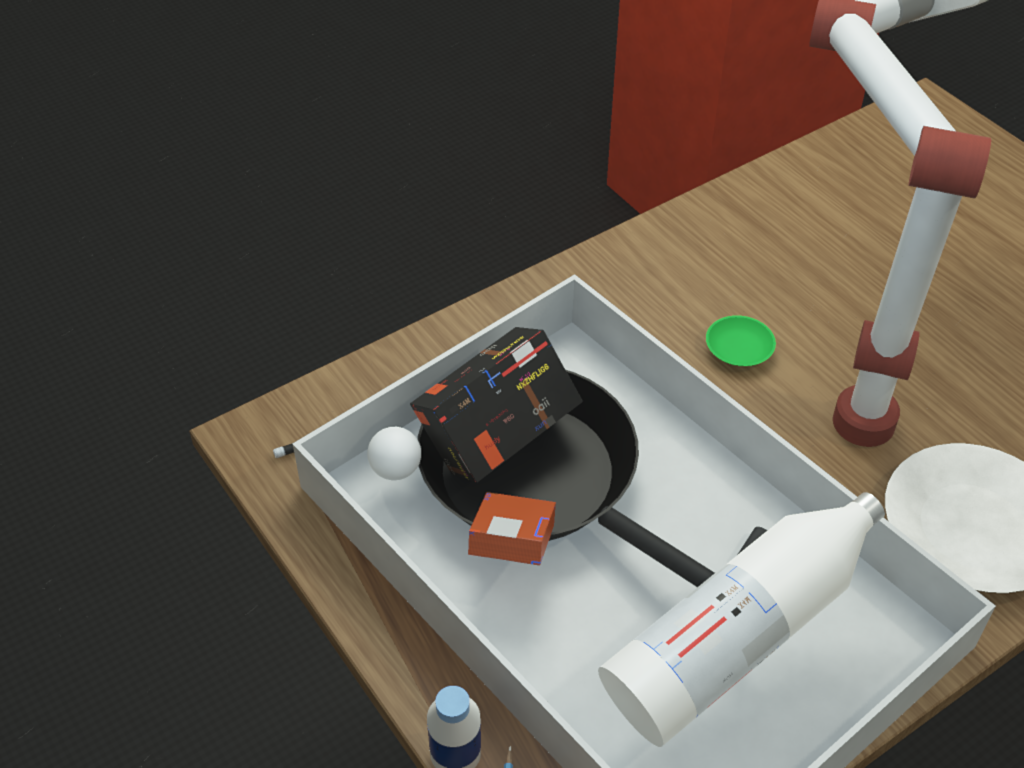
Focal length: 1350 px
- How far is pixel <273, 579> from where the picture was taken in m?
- 2.15 m
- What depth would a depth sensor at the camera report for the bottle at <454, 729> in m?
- 1.20 m
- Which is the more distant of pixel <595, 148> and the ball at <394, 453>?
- Pixel <595, 148>
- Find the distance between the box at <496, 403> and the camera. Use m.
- 1.43 m
